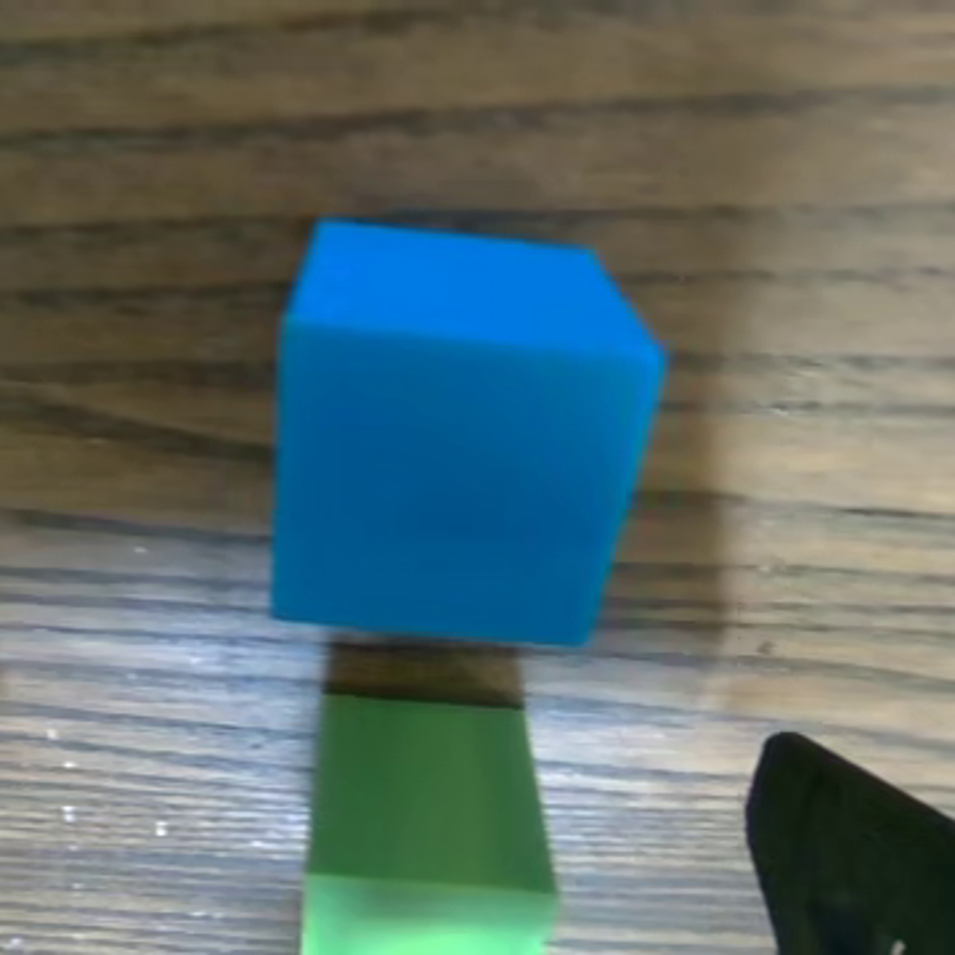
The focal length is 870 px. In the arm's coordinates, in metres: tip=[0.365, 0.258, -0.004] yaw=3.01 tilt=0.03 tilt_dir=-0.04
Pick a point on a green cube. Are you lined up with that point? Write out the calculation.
Green cube: pixel (428, 847)
Going straight down, the gripper lands at: (353, 753)
Error right in the image ~ 0.007 m
Error up in the image ~ -0.002 m
Image right, in the arm's axes = (cos(yaw), sin(yaw)) = (cos(3.01), sin(3.01)) = (-0.991, 0.131)
Image up, in the arm's axes = (-sin(yaw), cos(yaw)) = (-0.131, -0.991)
Move = error right * image right + error up * image up = 0.007 * (-0.991, 0.131) + (-0.002) * (-0.131, -0.991) = (-0.007, 0.003) m
New position = tip + move = (0.365, 0.258) + (-0.007, 0.003) = (0.358, 0.261) m
Distance to move = sqrt((-0.007)**2 + 0.003**2) = 0.008 m
Lined up (within 0.02 m)? 0.008 < 0.02, so yes
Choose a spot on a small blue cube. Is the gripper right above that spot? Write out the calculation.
Small blue cube: pixel (470, 354)
Going straight down, the gripper lands at: (353, 753)
Error right in the image ~ 0.007 m
Error up in the image ~ 0.054 m
Image right, in the arm's axes = (cos(yaw), sin(yaw)) = (cos(3.01), sin(3.01)) = (-0.991, 0.131)
Image up, in the arm's axes = (-sin(yaw), cos(yaw)) = (-0.131, -0.991)
Move = error right * image right + error up * image up = 0.007 * (-0.991, 0.131) + 0.054 * (-0.131, -0.991) = (-0.014, -0.053) m
New position = tip + move = (0.365, 0.258) + (-0.014, -0.053) = (0.351, 0.205) m
Distance to move = sqrt((-0.014)**2 + (-0.053)**2) = 0.055 m
Lined up (within 0.02 m)? 0.055 >= 0.02, so no
